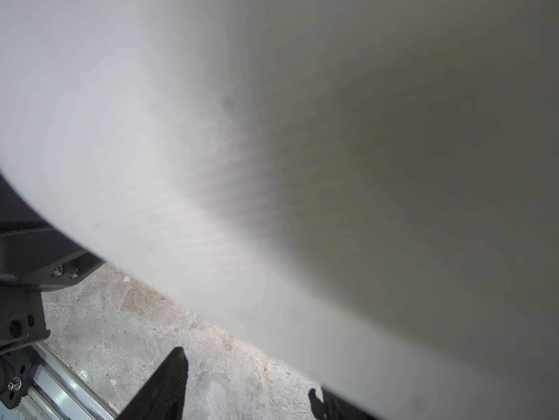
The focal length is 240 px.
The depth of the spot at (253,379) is 21.8 centimeters.
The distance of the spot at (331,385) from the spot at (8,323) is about 15.6 centimeters.
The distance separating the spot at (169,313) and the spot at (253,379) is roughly 10.8 centimeters.
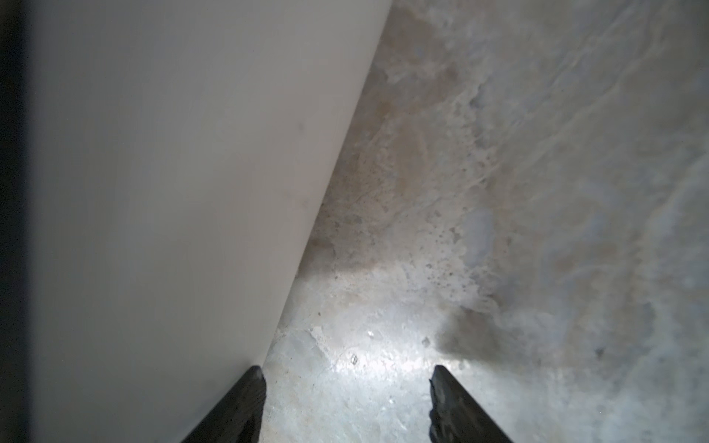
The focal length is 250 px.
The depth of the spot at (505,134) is 8.1 centimeters.
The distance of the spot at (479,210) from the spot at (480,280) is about 2.5 centimeters.
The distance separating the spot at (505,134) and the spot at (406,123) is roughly 3.3 centimeters.
